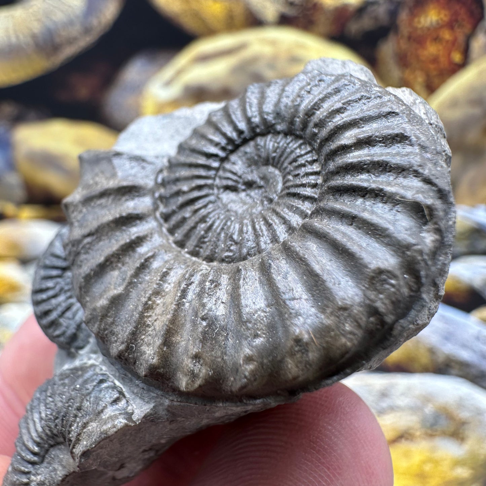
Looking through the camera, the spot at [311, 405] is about 3 inches away.
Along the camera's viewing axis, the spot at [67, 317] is 3 inches out.
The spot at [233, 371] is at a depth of 2 inches.
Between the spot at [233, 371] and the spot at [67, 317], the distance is 1 inch.
